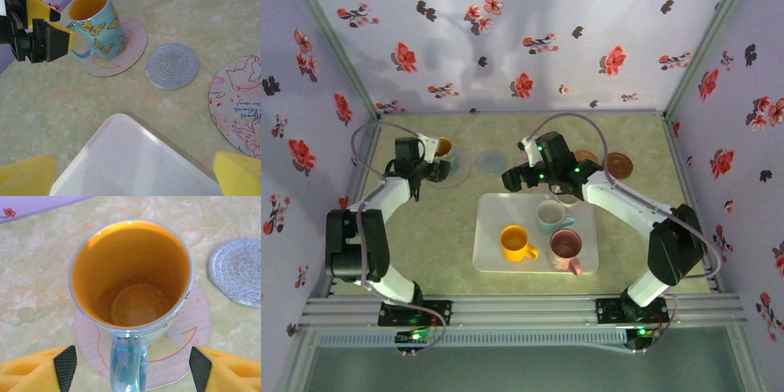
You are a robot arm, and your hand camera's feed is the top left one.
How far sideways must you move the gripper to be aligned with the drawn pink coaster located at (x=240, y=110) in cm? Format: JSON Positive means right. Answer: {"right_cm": 17.6}
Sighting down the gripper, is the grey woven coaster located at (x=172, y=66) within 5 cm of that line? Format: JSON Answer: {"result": false}
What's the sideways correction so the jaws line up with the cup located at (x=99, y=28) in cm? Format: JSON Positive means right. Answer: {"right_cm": -6.1}
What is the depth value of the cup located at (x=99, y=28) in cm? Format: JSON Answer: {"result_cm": 29.8}
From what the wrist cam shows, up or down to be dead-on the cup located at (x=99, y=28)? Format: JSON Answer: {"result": "up"}
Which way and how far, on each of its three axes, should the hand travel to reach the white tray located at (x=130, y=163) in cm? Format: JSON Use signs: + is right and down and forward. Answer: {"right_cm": -0.4, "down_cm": 14.3, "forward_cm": 13.1}
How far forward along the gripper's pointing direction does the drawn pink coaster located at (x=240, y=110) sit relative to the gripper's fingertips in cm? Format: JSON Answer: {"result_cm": 15.6}
